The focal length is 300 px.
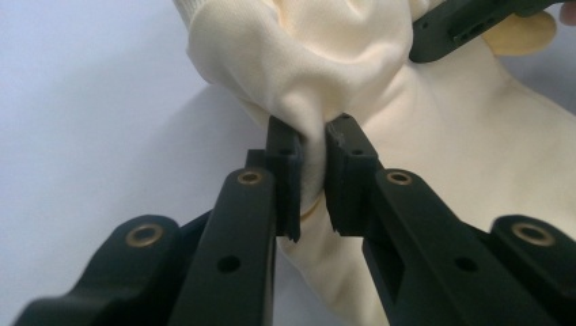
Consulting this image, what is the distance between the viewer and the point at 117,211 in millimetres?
125

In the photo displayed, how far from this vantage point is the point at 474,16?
0.377ft

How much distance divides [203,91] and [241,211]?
10.8 cm

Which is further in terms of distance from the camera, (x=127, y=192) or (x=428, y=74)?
(x=428, y=74)

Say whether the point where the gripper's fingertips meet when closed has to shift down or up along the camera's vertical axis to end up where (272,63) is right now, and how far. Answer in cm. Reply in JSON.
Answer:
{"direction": "up", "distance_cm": 2.6}

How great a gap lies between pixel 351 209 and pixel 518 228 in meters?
0.04

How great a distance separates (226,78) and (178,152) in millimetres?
53

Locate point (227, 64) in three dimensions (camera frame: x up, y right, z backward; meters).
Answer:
(0.033, -0.020, -0.098)

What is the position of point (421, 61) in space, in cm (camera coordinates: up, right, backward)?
(5.0, 6.6, -14.4)

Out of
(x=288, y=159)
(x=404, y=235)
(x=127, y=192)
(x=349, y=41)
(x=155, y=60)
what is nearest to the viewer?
(x=404, y=235)

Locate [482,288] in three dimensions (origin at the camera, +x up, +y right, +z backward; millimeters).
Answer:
(-20, 31, -46)

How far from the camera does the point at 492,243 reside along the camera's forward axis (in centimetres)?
6.3

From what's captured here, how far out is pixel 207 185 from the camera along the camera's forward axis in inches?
5.35

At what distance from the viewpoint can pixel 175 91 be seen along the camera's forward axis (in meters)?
0.15

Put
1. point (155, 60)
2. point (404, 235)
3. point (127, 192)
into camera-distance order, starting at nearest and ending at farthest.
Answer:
point (404, 235) < point (127, 192) < point (155, 60)

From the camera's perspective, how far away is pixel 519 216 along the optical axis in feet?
0.21

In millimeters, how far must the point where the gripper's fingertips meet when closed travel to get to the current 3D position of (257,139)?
48

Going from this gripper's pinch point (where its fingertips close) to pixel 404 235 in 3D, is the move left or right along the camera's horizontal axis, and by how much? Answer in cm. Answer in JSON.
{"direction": "right", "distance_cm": 1.9}

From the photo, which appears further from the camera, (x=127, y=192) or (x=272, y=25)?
(x=127, y=192)

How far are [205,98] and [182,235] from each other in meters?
0.10

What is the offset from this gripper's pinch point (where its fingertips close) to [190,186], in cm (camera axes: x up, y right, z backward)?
(-1.5, -4.9, -2.7)

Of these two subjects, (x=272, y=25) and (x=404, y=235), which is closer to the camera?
(x=404, y=235)

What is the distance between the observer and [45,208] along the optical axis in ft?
0.40

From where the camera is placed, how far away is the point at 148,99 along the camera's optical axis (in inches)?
5.84

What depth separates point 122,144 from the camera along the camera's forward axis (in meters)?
0.14
